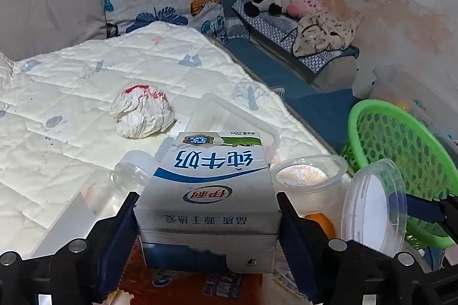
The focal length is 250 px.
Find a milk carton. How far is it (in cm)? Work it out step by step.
Position in the image: (207, 211)
Endpoints: (136, 203), (277, 202)
Size in pixels = sqrt((277 - 136)^2 + (203 - 202)^2) = 141 px
Physical size ≈ 5.8 cm
Distance from the camera = focal length * physical size / size in pixels = 250 * 5.8 / 141 = 10.3 cm
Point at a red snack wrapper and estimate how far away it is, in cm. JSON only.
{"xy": [227, 300], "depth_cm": 10.0}
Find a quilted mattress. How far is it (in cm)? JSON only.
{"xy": [45, 132], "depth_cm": 25.2}
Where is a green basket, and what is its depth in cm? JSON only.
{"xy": [382, 130], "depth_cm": 38.4}
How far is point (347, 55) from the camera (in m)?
0.885
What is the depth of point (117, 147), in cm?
24.8
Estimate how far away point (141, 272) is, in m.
0.115
